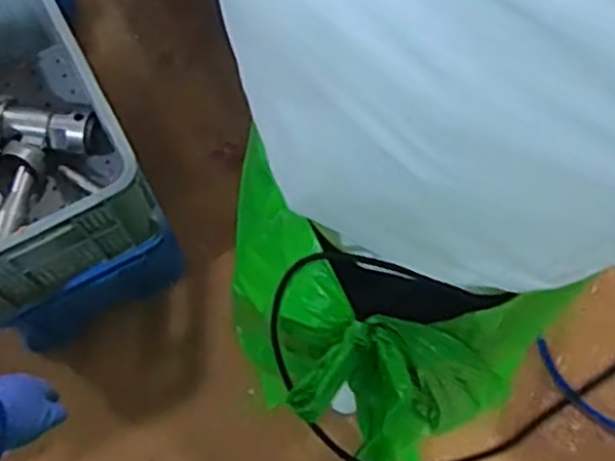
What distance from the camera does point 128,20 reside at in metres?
1.793

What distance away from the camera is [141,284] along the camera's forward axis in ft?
4.731

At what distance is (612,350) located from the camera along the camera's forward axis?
1.411 m

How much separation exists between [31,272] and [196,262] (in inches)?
22.55

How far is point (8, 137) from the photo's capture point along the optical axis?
128.2 cm

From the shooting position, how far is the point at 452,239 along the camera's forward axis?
427 mm

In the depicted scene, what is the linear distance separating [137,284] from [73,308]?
12.5cm

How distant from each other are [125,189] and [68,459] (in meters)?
0.613

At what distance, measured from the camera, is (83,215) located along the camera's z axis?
108.1 cm

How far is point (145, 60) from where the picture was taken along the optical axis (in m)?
1.683

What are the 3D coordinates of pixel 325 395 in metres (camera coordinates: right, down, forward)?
(0.014, 0.120, 0.548)

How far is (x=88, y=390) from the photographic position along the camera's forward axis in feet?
4.741

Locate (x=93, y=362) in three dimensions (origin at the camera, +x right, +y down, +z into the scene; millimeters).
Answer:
(-419, 255, 1454)

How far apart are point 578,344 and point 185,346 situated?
2.544 feet

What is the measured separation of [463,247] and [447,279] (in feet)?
0.286

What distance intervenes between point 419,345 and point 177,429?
97.6 cm

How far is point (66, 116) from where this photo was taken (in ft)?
4.226

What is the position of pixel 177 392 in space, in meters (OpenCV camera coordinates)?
(-0.256, 0.312, 1.457)
